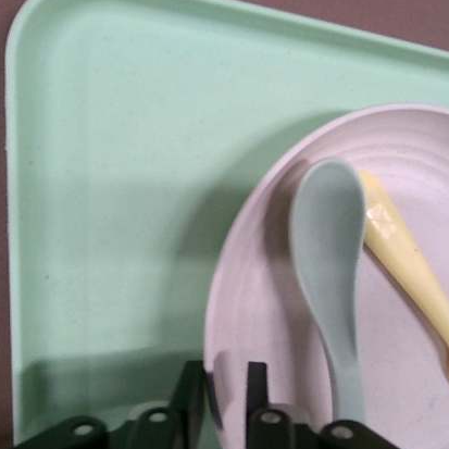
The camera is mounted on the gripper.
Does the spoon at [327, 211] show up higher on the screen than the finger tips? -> Yes.
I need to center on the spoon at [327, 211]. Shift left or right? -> Confirmed: right.
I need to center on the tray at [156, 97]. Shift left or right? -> Left for the tray at [156, 97].
